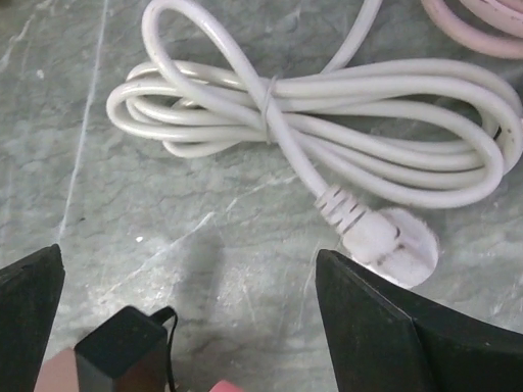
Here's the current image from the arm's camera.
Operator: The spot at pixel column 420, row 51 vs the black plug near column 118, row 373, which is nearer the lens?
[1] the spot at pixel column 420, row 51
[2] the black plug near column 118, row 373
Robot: 2
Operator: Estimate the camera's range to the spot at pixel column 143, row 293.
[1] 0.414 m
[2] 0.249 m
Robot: 2
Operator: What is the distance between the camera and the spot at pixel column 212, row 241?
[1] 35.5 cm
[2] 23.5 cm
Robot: 2
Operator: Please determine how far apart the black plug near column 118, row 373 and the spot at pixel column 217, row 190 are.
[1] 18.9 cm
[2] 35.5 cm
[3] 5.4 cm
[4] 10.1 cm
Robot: 4
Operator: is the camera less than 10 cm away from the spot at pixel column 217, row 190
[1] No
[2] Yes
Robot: 1
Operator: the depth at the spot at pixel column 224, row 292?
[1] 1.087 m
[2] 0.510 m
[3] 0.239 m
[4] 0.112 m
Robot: 3
